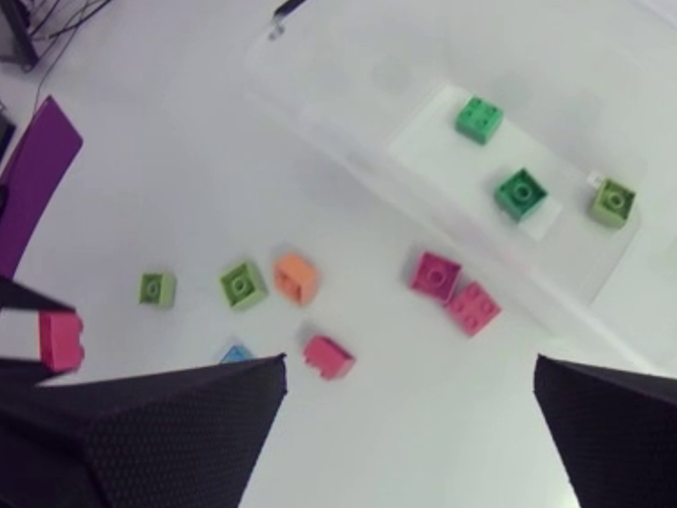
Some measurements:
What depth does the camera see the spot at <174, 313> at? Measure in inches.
~15.3 inches
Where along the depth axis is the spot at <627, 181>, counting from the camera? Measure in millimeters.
~278 millimeters
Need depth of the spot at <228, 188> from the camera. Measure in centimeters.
~40.5 centimeters
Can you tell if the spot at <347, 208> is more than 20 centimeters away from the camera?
Yep
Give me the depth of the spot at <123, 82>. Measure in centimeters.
~52.1 centimeters
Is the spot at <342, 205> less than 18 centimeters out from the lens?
Nope
